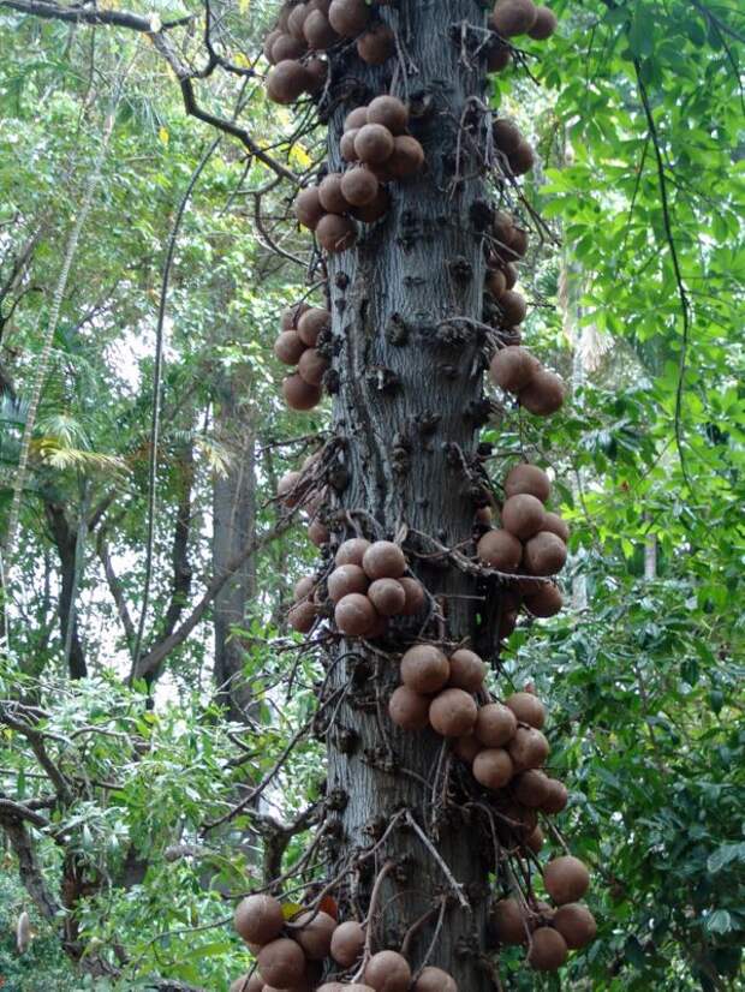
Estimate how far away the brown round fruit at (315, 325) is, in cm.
620.1
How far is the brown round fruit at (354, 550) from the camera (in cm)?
535.3
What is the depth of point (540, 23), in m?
6.401
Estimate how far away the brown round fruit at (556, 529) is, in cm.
565.8
